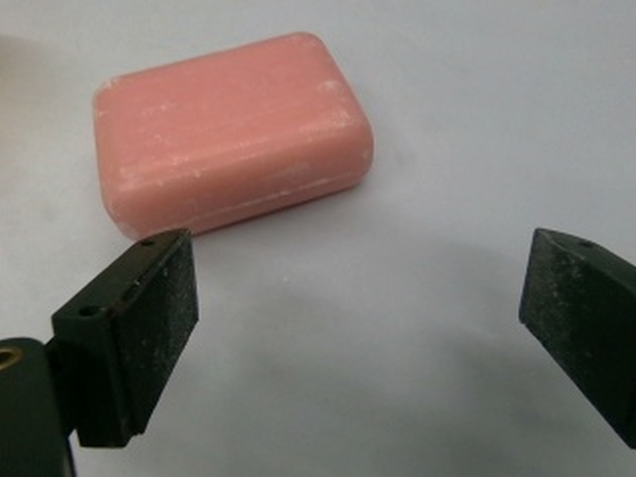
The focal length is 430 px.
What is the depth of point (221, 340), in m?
0.12
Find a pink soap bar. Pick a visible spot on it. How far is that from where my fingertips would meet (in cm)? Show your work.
Where the fingertips would meet: pixel (357, 263), depth ≈ 11.2 cm
Pink soap bar: pixel (235, 136), depth ≈ 11.9 cm
Ahead = object depth - fingertip depth = 11.9 - 11.2 = 0.7 cm
Right of the fingertips ≈ -3.3 cm
Down from the fingertips ≈ -3.5 cm
Straight-line distance = sqrt(ahead^2 + right^2 + down^2) = sqrt(0.7^2 + (-3.3)^2 + (-3.5)^2) = 4.9 cm
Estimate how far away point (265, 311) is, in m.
0.12
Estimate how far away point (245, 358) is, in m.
0.12
